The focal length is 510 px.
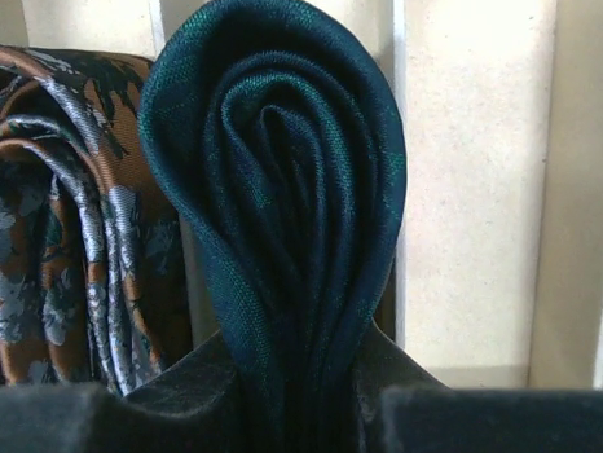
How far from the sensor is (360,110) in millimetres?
90

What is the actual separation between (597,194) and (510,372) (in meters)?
0.08

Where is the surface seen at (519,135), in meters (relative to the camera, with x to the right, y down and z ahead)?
(0.075, -0.031, 0.170)

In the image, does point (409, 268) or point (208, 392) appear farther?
point (409, 268)

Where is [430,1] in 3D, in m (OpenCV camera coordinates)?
(0.042, -0.073, 0.161)

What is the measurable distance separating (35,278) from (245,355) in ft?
0.26

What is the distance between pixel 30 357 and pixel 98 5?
0.11m

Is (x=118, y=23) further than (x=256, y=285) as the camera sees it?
Yes

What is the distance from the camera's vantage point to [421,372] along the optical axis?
82 millimetres

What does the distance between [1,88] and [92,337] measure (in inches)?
2.70

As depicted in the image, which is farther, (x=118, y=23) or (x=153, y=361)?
(x=118, y=23)

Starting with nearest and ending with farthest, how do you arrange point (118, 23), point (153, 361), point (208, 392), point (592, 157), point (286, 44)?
point (208, 392)
point (286, 44)
point (153, 361)
point (592, 157)
point (118, 23)

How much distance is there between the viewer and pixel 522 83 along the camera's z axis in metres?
0.17

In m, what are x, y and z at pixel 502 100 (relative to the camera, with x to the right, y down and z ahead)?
(0.068, -0.043, 0.168)

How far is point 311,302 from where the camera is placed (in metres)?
0.09

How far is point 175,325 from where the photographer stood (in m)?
0.13

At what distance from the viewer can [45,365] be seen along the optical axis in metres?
0.14

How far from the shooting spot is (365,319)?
0.09 metres

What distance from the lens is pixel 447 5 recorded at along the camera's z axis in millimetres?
161

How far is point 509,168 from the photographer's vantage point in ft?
0.57

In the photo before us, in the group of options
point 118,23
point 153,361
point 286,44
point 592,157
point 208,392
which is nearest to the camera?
point 208,392

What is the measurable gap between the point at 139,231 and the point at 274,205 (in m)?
0.04
